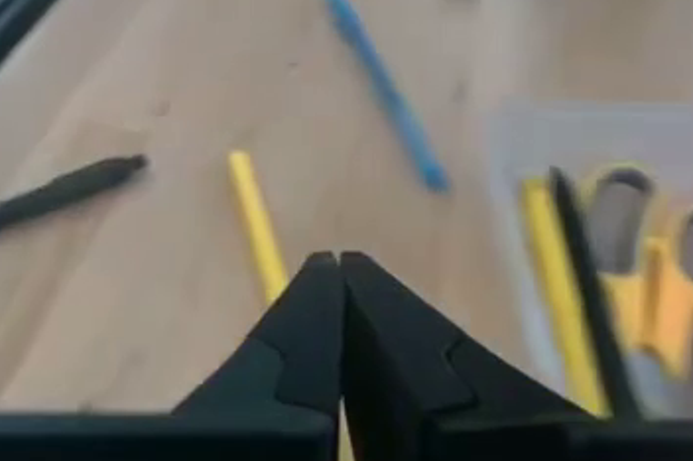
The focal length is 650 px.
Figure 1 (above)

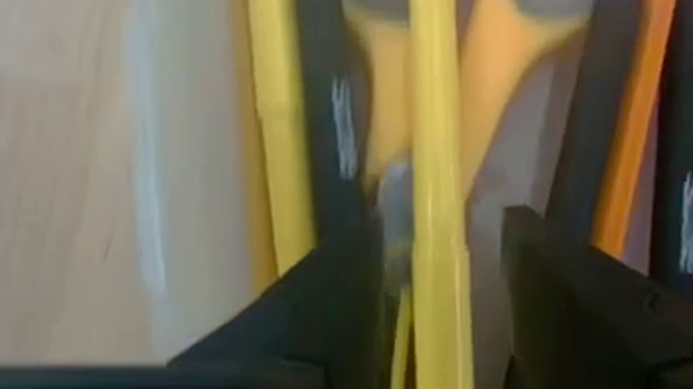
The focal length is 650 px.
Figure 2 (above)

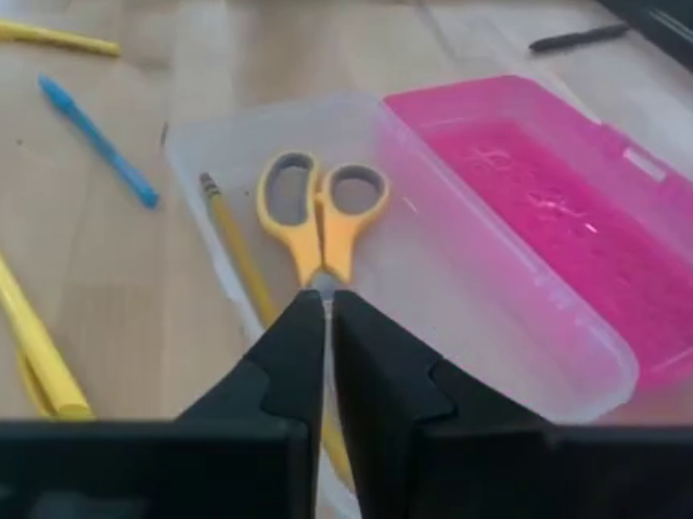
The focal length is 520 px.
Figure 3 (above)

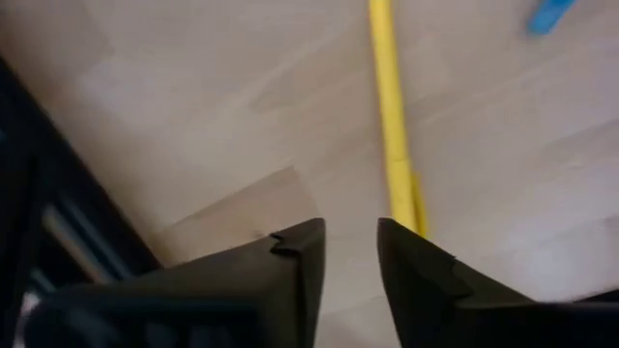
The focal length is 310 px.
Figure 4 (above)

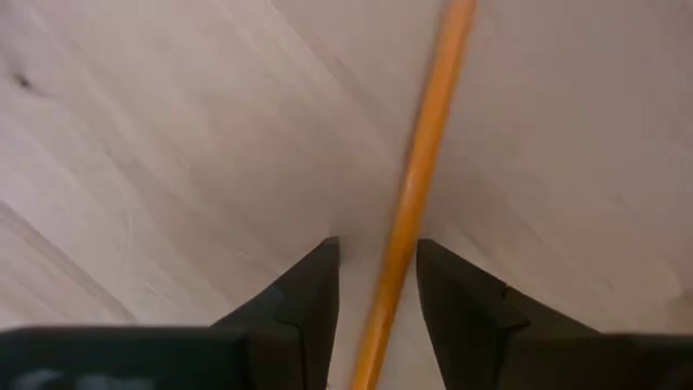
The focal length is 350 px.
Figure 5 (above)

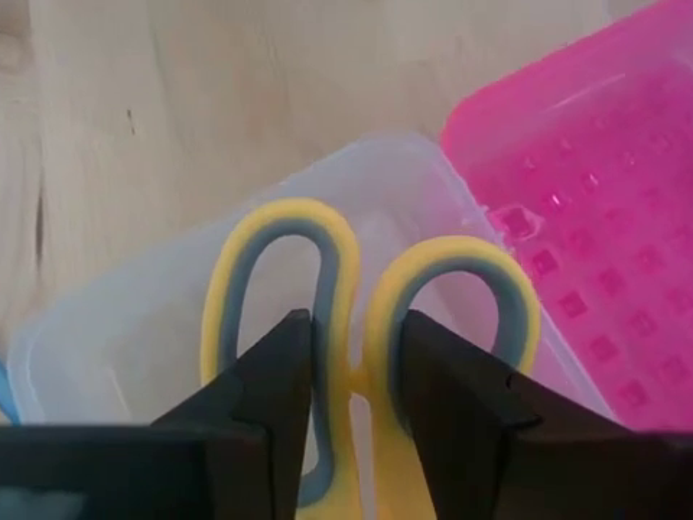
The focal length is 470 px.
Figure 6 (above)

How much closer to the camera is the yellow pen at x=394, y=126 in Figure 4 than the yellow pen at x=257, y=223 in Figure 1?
11.8 cm
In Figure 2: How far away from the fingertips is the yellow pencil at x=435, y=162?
2.5 cm
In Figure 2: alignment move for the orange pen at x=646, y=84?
right 4.5 cm / up 1.9 cm
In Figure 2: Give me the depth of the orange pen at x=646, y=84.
13.7 cm
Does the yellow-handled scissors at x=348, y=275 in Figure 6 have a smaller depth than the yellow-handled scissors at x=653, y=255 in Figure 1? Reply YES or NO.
YES
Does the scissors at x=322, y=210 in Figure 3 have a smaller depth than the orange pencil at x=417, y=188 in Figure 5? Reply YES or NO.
NO
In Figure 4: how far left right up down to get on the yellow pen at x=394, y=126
right 2.8 cm / up 2.8 cm
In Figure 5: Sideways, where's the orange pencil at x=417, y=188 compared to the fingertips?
right 1.1 cm
